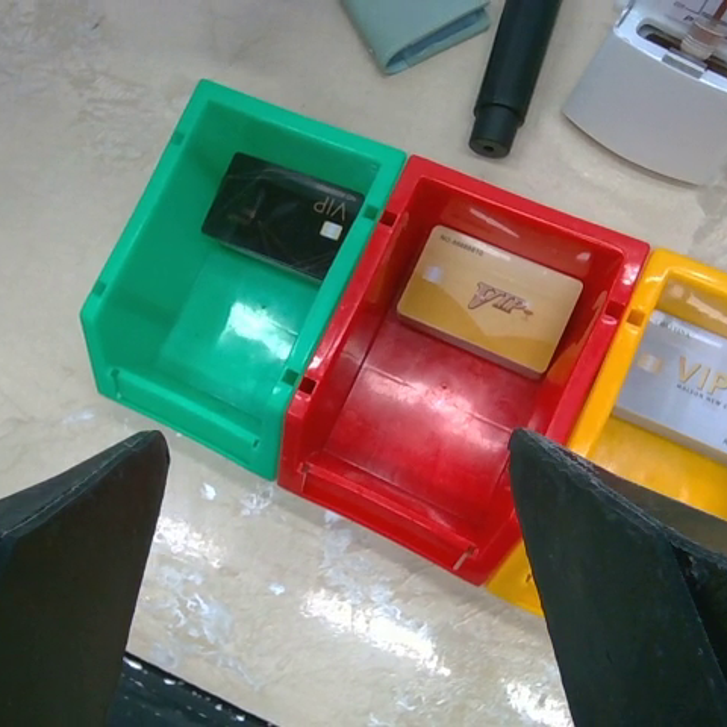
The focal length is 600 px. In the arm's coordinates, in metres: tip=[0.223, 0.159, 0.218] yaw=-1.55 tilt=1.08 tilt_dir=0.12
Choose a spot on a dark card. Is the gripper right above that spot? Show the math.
Dark card: at (283, 215)
Spot straight below the gripper: (397, 469)
Offset right in the image ≈ -0.060 m
Offset up in the image ≈ 0.144 m
Image right, in the arm's axes = (cos(yaw), sin(yaw)) = (cos(-1.55), sin(-1.55)) = (0.021, -1.000)
Image up, in the arm's axes = (-sin(yaw), cos(yaw)) = (1.000, 0.021)
Move = offset right × image right + offset up × image up = -0.060 × (0.021, -1.000) + 0.144 × (1.000, 0.021) = (0.143, 0.063) m
New position = tip + move = (0.223, 0.159) + (0.143, 0.063) = (0.366, 0.222) m
Distance to move = √(0.143² + 0.063²) = 0.156 m
Lined up (within 0.02 m)? 0.156 ≥ 0.02, so no
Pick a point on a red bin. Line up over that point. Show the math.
Red bin: at (400, 420)
Spot straight below the gripper: (397, 469)
Offset right in the image ≈ 0.003 m
Offset up in the image ≈ 0.029 m
Image right, in the arm's axes = (cos(yaw), sin(yaw)) = (cos(-1.55), sin(-1.55)) = (0.021, -1.000)
Image up, in the arm's axes = (-sin(yaw), cos(yaw)) = (1.000, 0.021)
Move = offset right × image right + offset up × image up = 0.003 × (0.021, -1.000) + 0.029 × (1.000, 0.021) = (0.029, -0.002) m
New position = tip + move = (0.223, 0.159) + (0.029, -0.002) = (0.252, 0.157) m
Distance to move = √(0.029² + (-0.002)²) = 0.029 m
Lined up before moving (within 0.02 m)? 0.029 ≥ 0.02, so no
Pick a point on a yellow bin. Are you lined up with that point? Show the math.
Yellow bin: at (680, 287)
Spot straight below the gripper: (397, 469)
Offset right in the image ≈ 0.137 m
Offset up in the image ≈ 0.080 m
Image right, in the arm's axes = (cos(yaw), sin(yaw)) = (cos(-1.55), sin(-1.55)) = (0.021, -1.000)
Image up, in the arm's axes = (-sin(yaw), cos(yaw)) = (1.000, 0.021)
Move = offset right × image right + offset up × image up = 0.137 × (0.021, -1.000) + 0.080 × (1.000, 0.021) = (0.083, -0.135) m
New position = tip + move = (0.223, 0.159) + (0.083, -0.135) = (0.306, 0.024) m
Distance to move = √(0.083² + (-0.135)²) = 0.158 m
Lined up (within 0.02 m)? 0.158 ≥ 0.02, so no
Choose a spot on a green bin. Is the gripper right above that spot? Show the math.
Green bin: at (202, 332)
Spot straight below the gripper: (397, 469)
Offset right in the image ≈ -0.121 m
Offset up in the image ≈ 0.086 m
Image right, in the arm's axes = (cos(yaw), sin(yaw)) = (cos(-1.55), sin(-1.55)) = (0.021, -1.000)
Image up, in the arm's axes = (-sin(yaw), cos(yaw)) = (1.000, 0.021)
Move = offset right × image right + offset up × image up = -0.121 × (0.021, -1.000) + 0.086 × (1.000, 0.021) = (0.083, 0.123) m
New position = tip + move = (0.223, 0.159) + (0.083, 0.123) = (0.306, 0.282) m
Distance to move = √(0.083² + 0.123²) = 0.148 m
Lined up (within 0.02 m)? 0.148 ≥ 0.02, so no
